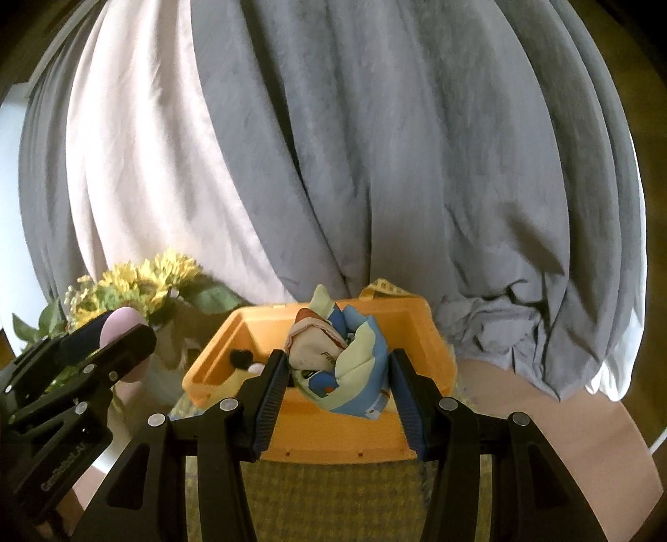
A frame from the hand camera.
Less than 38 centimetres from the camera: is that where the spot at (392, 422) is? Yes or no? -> Yes.
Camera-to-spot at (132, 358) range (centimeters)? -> That's 9.6 centimetres.
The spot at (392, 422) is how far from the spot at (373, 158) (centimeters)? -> roughly 32.6 centimetres
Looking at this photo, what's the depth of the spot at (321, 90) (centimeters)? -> Roughly 28.0 centimetres from the viewpoint.
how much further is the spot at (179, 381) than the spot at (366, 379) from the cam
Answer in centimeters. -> Just about 27.4 centimetres.
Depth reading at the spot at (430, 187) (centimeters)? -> The depth is 31.8 centimetres.
